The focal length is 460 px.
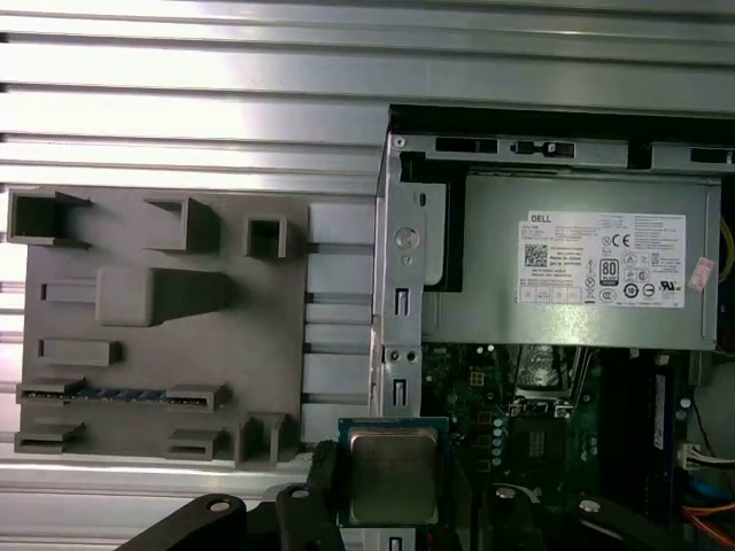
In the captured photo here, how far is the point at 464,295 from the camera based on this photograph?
0.671 ft

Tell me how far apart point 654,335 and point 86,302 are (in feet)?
1.240

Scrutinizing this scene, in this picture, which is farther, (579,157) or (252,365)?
(252,365)

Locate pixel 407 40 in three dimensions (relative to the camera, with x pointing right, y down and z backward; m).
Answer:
(0.031, -0.193, -0.362)

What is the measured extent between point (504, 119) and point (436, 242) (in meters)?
0.060

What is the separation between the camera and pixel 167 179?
1.180 feet

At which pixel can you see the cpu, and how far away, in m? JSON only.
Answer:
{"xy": [391, 473], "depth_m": 0.145}

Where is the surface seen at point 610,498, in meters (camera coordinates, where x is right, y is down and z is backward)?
(0.188, 0.169, -0.348)

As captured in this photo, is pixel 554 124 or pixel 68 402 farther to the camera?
pixel 68 402

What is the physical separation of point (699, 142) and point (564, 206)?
0.063 meters

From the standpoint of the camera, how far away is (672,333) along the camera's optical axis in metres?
0.207

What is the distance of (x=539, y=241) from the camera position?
0.205 m

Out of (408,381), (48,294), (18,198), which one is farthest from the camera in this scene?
(48,294)

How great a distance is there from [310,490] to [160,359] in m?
0.285

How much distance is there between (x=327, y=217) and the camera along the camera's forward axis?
1.185ft

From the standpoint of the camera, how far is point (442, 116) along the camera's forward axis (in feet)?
0.626

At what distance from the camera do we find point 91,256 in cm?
35.2

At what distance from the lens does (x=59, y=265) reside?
351 millimetres
